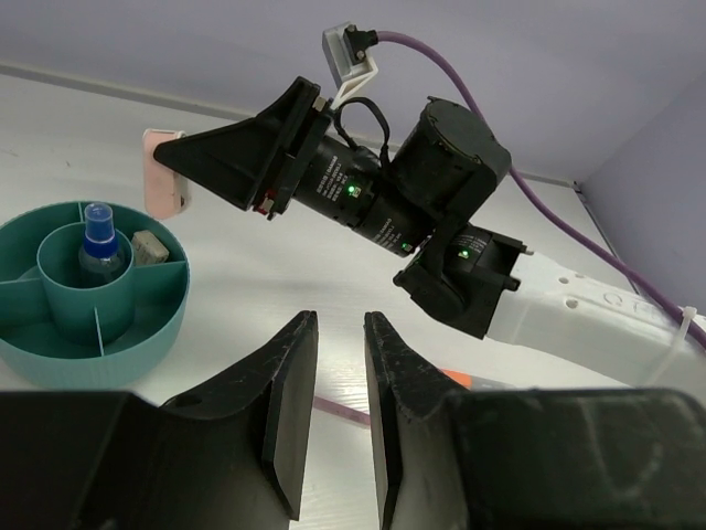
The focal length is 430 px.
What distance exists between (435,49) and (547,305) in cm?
49.8

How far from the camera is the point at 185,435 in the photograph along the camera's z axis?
4.5cm

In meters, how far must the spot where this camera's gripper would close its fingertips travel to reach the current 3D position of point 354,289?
0.391

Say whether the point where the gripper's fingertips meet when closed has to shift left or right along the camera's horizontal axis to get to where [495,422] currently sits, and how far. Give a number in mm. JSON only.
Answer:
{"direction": "right", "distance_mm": 16}

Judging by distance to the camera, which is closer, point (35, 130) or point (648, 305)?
point (648, 305)

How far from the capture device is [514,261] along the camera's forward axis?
0.324 m

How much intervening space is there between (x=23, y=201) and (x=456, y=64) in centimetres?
60.5

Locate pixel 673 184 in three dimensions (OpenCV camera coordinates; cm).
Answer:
(60.7, -16.5, 81.7)

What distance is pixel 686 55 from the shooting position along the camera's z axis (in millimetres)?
738

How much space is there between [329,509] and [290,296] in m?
0.223

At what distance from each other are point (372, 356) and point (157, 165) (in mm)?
267

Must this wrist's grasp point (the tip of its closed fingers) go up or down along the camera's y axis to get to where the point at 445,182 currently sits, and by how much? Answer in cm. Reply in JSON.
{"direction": "up", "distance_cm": 7.4}

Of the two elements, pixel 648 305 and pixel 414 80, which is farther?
pixel 414 80

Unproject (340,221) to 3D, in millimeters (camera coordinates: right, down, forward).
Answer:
(-12, -38, 333)

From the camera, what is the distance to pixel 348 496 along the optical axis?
15.82 inches

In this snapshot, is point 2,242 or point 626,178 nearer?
point 2,242

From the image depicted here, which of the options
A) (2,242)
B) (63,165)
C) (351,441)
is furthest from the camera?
(63,165)

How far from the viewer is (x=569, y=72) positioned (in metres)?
0.723

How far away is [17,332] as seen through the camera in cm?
33.0

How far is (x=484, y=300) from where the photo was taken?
31.1cm

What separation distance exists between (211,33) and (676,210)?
85.8 centimetres

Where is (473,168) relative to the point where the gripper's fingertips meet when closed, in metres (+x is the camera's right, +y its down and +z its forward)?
(0.080, -0.081, 0.122)

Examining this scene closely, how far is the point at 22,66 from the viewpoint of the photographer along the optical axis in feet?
1.807

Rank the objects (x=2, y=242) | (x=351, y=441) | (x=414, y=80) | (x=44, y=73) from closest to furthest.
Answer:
(x=2, y=242) < (x=351, y=441) < (x=44, y=73) < (x=414, y=80)

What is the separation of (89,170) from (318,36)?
1.132ft

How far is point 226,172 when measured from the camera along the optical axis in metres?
0.305

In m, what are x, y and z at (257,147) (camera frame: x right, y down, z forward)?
(-0.068, -0.086, 0.298)
